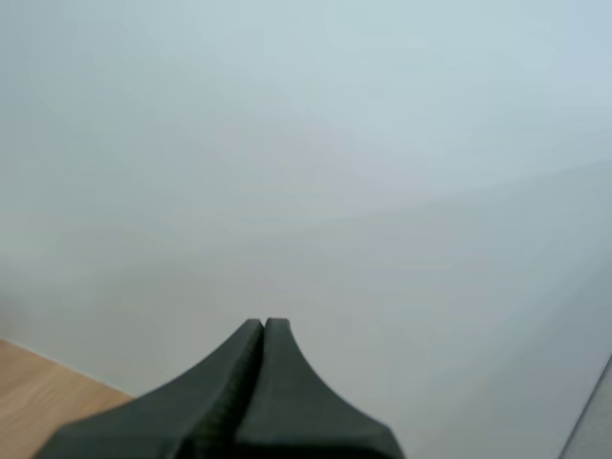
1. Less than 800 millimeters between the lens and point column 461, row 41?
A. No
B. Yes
B
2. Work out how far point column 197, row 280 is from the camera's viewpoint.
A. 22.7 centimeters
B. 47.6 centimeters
B
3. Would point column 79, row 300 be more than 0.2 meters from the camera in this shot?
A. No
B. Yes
B
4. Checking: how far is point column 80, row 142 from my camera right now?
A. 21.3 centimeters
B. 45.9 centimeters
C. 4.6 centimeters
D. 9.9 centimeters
B
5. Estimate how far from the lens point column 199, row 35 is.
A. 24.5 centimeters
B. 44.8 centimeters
B
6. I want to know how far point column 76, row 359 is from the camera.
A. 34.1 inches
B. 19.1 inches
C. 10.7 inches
B
